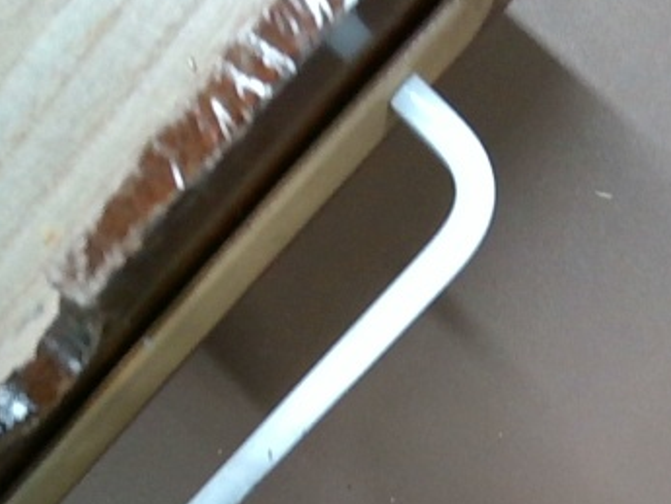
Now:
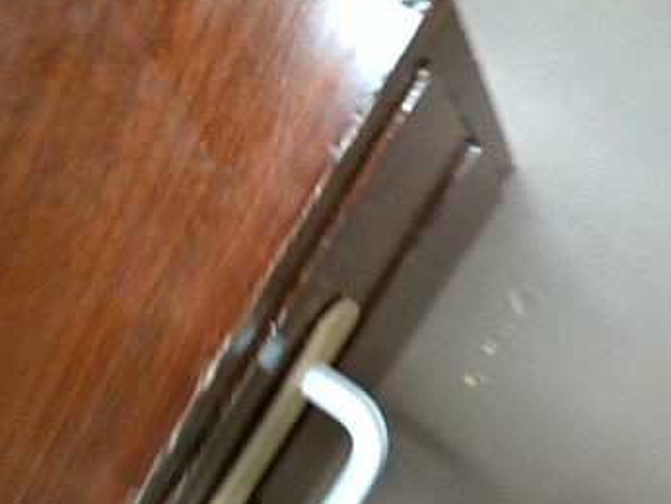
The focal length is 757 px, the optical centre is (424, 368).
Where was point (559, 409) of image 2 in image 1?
hidden
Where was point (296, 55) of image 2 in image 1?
out of view
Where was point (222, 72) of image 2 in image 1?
out of view
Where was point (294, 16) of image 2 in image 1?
out of view
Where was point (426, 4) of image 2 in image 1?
out of view
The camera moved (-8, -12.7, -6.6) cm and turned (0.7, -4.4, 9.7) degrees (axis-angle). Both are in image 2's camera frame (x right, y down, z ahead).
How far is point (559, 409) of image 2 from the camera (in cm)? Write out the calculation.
Same point in image 1: hidden, so can't triangulate
Depth by eye ≈ 35.1 cm
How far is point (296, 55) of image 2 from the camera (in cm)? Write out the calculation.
Same point in image 1: out of view, so can't triangulate
Depth by eye ≈ 14.4 cm
